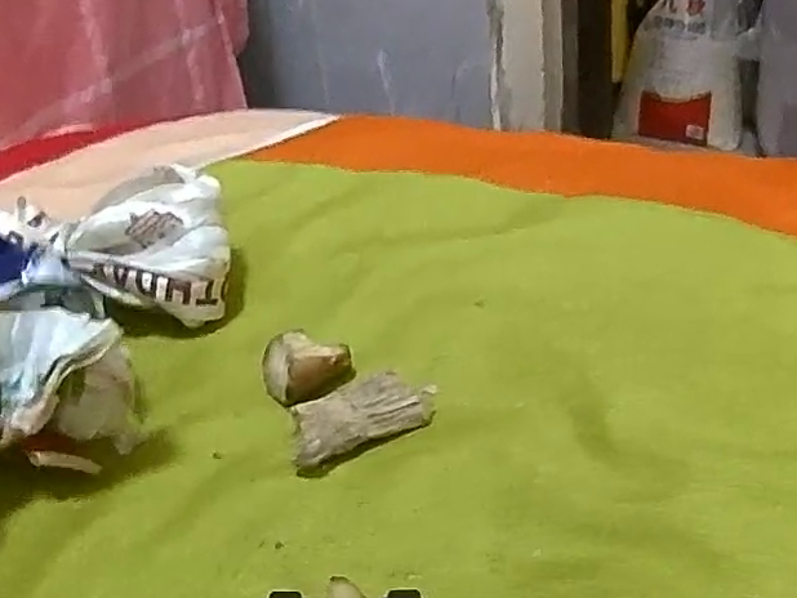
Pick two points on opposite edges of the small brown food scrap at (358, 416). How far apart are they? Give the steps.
Real size ≈ 3.3 cm
Endpoints: (297, 441), (428, 388)
Size in the image = √((428 − 297)² + (441 − 388)²) = 141 px
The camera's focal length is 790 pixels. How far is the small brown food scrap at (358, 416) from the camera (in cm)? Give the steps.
Distance = focal length × real size ÷ size in the image = 790 × 3.3 ÷ 141 = 18.5 cm
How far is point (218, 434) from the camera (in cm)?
18.9
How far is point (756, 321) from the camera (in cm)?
17.8
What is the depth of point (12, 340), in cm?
15.8
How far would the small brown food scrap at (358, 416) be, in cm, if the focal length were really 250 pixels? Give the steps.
Distance = focal length × real size ÷ size in the image = 250 × 3.3 ÷ 141 = 5.9 cm
